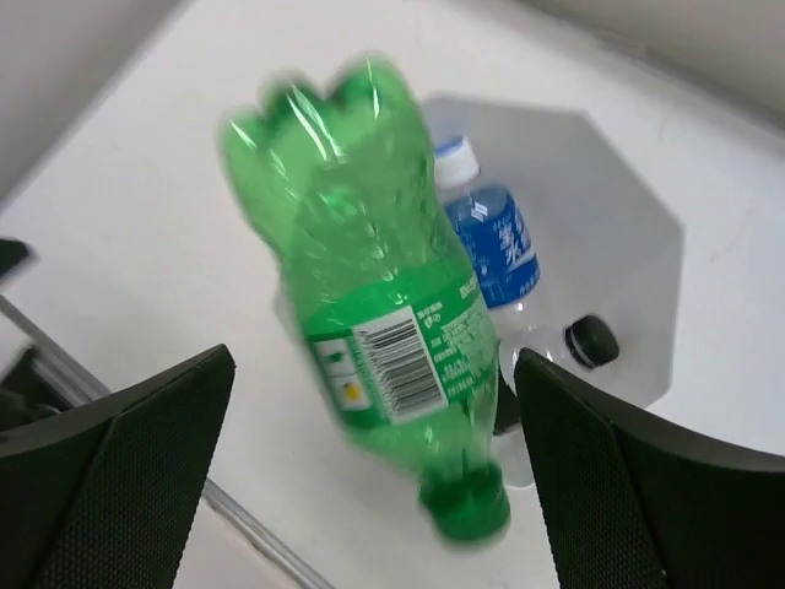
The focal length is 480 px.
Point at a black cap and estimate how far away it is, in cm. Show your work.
Position in the image: (590, 341)
Edge pixels: (580, 319), (603, 365)
Span in the image = √((603 - 580)² + (365 - 319)²) = 51 px
True span ≈ 3.2 cm
Distance = focal length × true span / span in the image = 480 × 3.2 / 51 = 30.1 cm
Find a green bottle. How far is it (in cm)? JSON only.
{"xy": [368, 307], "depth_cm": 17.3}
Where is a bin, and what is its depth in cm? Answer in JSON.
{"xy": [626, 233], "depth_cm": 27.5}
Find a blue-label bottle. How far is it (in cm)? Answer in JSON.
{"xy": [491, 239], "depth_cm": 31.9}
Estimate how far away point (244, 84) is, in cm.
64.4
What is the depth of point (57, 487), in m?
0.073
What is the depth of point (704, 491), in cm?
5.9
